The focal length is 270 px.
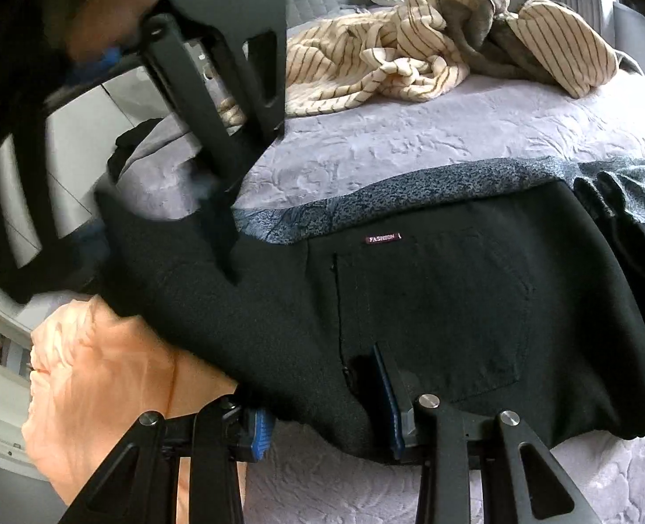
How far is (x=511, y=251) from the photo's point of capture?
140 mm

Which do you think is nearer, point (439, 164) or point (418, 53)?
point (439, 164)

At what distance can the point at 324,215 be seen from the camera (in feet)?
0.629

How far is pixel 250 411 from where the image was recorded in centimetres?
7.6

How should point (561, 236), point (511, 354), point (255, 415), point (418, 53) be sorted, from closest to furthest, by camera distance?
point (255, 415) < point (511, 354) < point (561, 236) < point (418, 53)

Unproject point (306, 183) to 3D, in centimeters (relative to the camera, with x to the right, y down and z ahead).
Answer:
(-1.5, -7.3, 24.7)

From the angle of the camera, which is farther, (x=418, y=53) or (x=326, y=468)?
(x=418, y=53)

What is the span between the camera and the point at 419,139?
241mm

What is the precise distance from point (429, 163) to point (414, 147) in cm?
2.9

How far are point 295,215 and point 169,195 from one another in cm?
29.2

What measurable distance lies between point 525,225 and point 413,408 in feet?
0.491

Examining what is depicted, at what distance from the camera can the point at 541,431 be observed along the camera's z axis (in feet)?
0.264

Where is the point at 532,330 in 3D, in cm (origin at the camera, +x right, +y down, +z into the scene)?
(11.3, 3.5, 11.3)

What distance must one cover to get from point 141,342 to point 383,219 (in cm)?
20.4

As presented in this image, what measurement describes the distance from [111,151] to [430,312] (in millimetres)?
2080

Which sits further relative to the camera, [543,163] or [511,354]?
[543,163]

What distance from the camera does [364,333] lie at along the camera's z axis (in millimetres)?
138

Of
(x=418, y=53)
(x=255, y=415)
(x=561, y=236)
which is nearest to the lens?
(x=255, y=415)

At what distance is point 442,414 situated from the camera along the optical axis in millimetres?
66

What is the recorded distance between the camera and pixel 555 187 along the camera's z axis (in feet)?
0.481

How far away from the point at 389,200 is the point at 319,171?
0.314 feet

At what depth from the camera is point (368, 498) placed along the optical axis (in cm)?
10.3

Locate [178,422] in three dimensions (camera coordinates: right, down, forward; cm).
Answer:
(-4.7, 5.0, 6.8)
